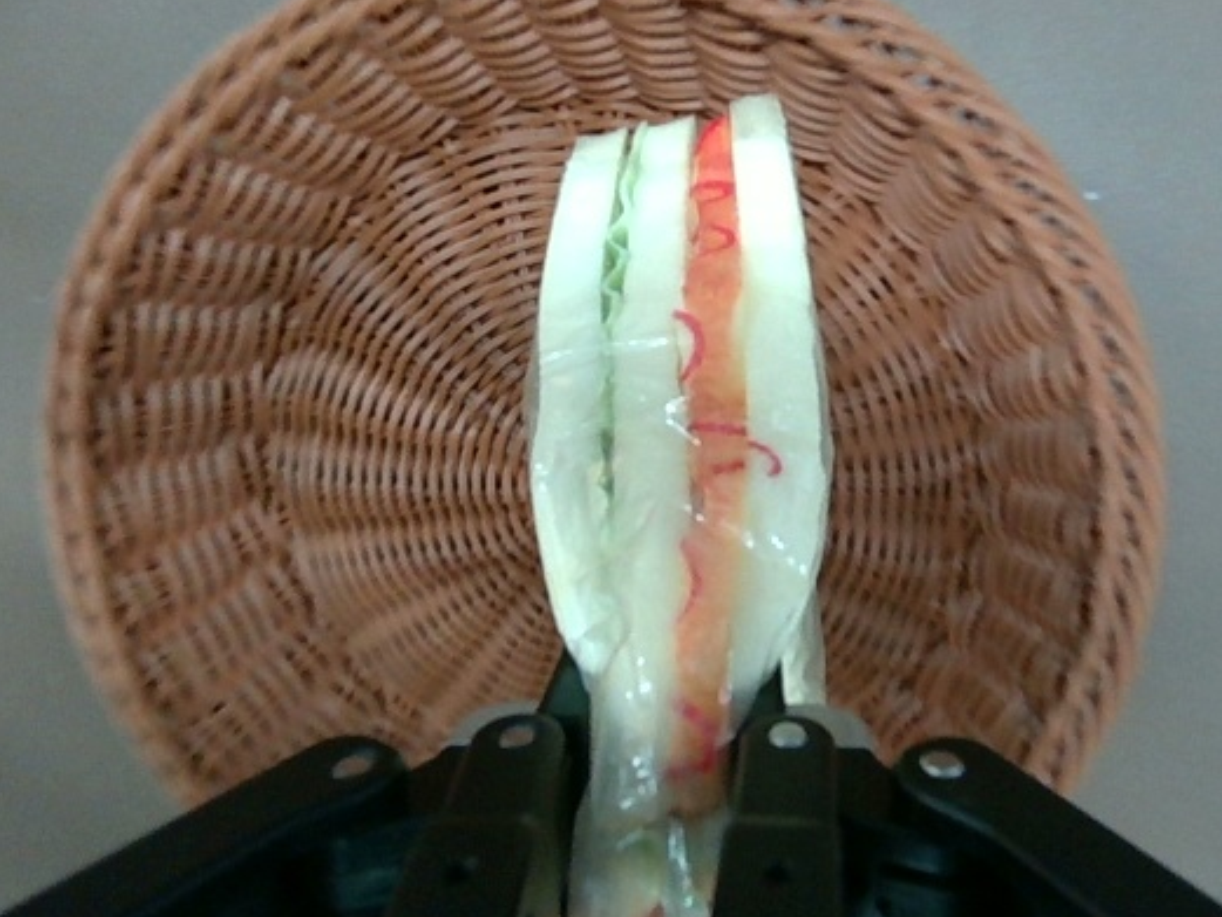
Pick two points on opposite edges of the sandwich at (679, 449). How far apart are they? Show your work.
Actual size: about 12.9 cm
Edges: (653, 124), (713, 872)
Apparent size = sqrt((713 - 653)^2 + (872 - 124)^2) = 750 px
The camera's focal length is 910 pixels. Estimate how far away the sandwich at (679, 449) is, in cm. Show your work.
Distance = focal length * actual size / apparent size = 910 * 12.9 / 750 = 15.7 cm
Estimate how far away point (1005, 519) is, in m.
0.261
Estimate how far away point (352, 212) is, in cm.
27.0
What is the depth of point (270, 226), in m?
0.256
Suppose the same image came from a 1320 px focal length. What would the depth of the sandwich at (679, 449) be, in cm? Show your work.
Distance = focal length * actual size / apparent size = 1320 * 12.9 / 750 = 22.7 cm
